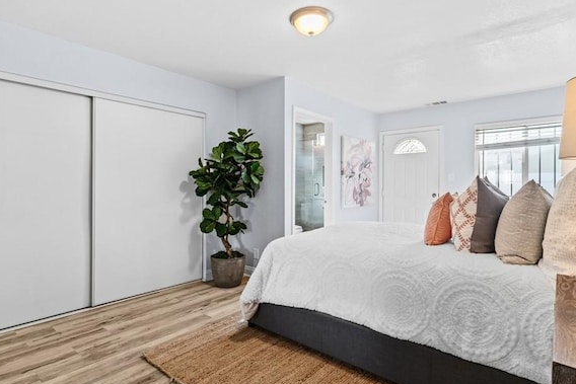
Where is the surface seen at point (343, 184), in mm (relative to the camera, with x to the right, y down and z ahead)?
(809, -103, 4833)

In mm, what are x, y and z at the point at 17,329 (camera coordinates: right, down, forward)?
(-2112, 1078, 2509)

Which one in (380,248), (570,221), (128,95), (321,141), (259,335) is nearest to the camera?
(570,221)

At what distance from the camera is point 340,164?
481cm

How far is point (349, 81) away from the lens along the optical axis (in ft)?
13.0

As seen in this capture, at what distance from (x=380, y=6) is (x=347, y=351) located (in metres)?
2.28

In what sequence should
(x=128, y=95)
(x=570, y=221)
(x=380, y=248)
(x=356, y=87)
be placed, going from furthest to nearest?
(x=356, y=87) → (x=128, y=95) → (x=380, y=248) → (x=570, y=221)

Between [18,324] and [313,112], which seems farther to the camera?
[313,112]

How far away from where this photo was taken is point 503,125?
4.55 meters

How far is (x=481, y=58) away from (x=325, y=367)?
3151 millimetres

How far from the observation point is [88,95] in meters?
2.94

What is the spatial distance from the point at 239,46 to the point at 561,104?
4000 mm

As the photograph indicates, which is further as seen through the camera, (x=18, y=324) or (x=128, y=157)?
(x=128, y=157)

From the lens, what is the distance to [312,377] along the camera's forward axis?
1.88 metres

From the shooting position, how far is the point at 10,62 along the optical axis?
2.50 meters

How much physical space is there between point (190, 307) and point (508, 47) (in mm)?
3731

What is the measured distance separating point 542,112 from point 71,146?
17.6 feet

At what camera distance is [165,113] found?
11.6 feet

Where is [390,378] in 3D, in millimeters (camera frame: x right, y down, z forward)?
(560, 1016, 1774)

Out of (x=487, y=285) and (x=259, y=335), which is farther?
(x=259, y=335)

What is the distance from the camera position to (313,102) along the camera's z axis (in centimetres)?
423

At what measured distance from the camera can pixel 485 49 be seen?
304 centimetres

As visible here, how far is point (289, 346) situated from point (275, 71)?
8.95ft
